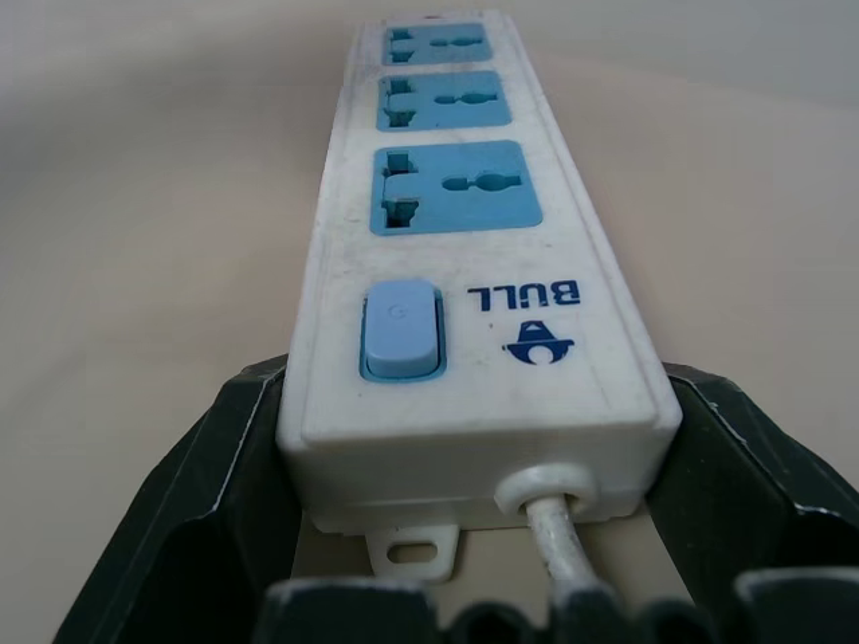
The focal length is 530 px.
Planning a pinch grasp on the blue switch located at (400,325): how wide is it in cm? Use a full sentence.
The physical width of the blue switch located at (400,325) comes out to 1.1 cm.

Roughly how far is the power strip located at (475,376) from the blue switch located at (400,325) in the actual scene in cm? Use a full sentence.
The estimated distance from the blue switch located at (400,325) to the power strip located at (475,376) is 1.3 cm.

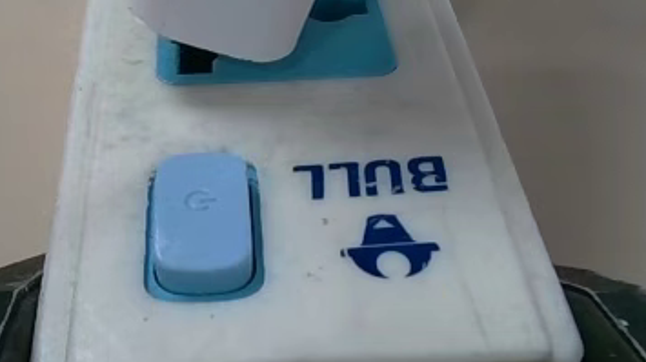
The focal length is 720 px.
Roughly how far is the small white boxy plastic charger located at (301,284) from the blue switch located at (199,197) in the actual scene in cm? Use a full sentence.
The estimated distance from the blue switch located at (199,197) to the small white boxy plastic charger located at (301,284) is 1.5 cm.

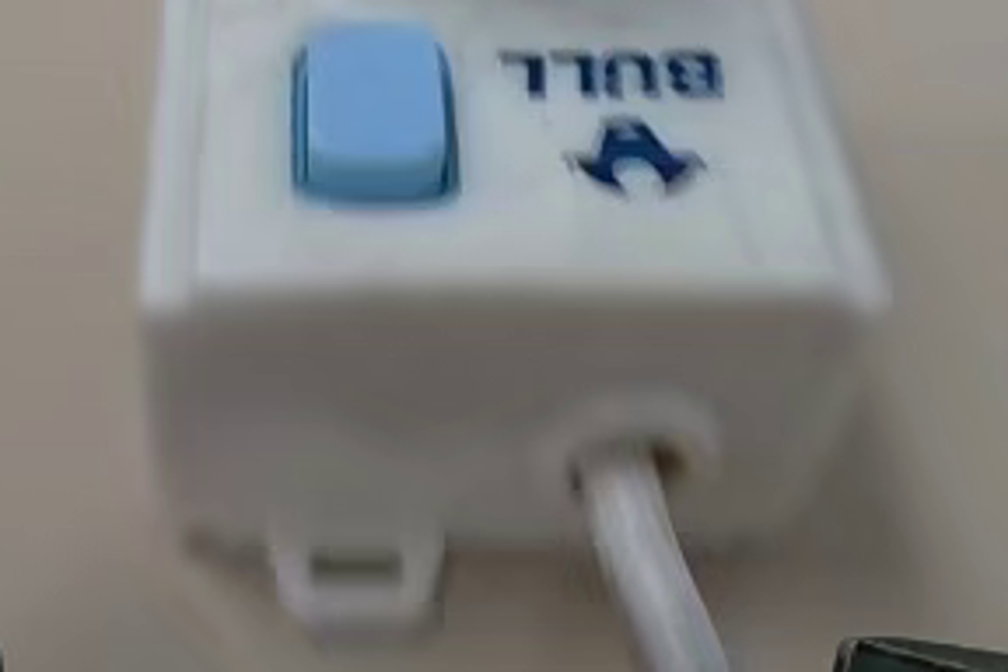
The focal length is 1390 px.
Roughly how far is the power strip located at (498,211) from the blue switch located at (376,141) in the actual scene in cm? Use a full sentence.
The estimated distance from the blue switch located at (376,141) to the power strip located at (498,211) is 1.1 cm.

